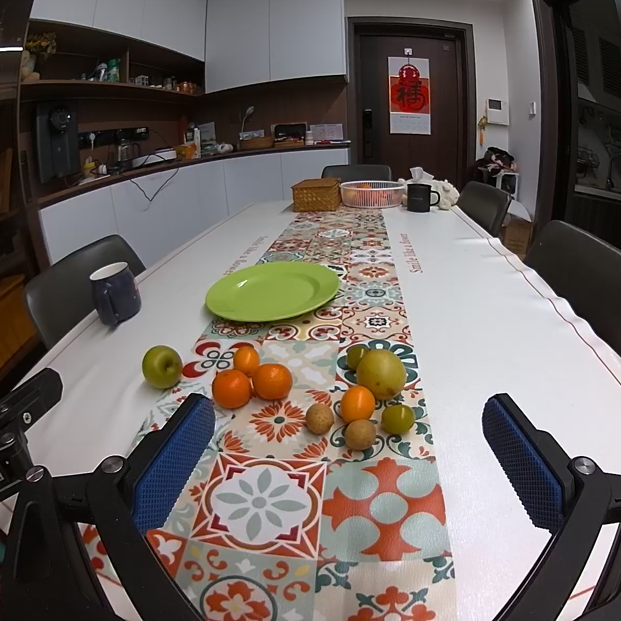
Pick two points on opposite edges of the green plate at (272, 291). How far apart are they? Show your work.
Actual span ~ 21.9 cm
Edges: (205, 300), (339, 282)
Span in the image = sqrt((339 - 205)**2 + (300 - 282)**2) = 135 px
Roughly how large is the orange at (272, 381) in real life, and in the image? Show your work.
Actual span ~ 4.0 cm
Edges: (252, 381), (292, 381)
Span in the image = 292 - 252 = 40 px
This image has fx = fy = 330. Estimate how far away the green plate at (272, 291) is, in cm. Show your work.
Distance = focal length * actual span / span in the image = 330 * 21.9 / 135 = 53.5 cm
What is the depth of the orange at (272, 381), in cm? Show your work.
Distance = focal length * actual span / span in the image = 330 * 4.0 / 40 = 33.0 cm
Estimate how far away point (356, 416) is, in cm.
27.3
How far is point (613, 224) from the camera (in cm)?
177.5
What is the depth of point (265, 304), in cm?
49.5
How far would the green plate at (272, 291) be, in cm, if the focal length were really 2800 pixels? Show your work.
Distance = focal length * actual span / span in the image = 2800 * 21.9 / 135 = 454.2 cm
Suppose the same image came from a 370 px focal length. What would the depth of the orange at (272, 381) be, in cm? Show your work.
Distance = focal length * actual span / span in the image = 370 * 4.0 / 40 = 37.0 cm
